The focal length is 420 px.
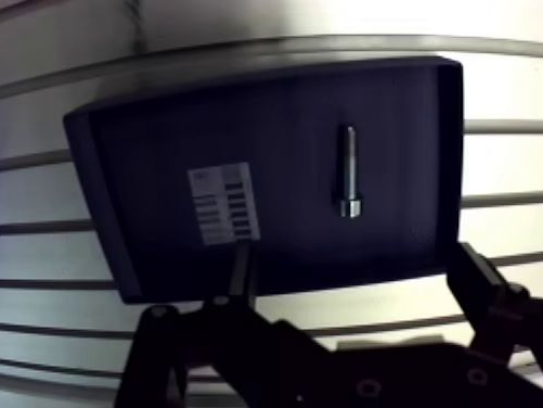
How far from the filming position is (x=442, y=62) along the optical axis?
0.184 metres

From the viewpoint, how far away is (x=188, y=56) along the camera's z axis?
0.218 m

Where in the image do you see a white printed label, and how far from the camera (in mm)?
(225, 203), 244 mm

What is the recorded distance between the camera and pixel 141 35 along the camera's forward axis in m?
0.210

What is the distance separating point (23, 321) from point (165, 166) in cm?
21.2

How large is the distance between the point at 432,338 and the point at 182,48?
273 millimetres

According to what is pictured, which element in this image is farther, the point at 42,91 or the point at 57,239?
the point at 57,239

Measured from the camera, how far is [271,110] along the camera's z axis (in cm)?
22.1

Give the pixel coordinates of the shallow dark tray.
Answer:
[256, 91]

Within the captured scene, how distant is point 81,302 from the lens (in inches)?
11.52

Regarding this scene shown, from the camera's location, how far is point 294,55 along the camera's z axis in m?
0.215

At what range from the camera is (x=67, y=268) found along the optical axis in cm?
27.9

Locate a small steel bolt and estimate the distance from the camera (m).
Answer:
(347, 171), 0.225 m

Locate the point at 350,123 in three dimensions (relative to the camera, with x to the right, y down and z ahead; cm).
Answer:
(4.3, -4.4, 22.2)

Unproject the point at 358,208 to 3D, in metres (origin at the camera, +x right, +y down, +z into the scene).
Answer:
(0.048, 0.003, 0.230)

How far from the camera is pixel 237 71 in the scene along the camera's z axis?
0.720 feet

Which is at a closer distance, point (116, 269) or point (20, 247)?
point (116, 269)

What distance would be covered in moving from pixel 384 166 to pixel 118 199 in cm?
15.8

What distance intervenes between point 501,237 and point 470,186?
0.051 m

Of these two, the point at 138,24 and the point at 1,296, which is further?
the point at 1,296
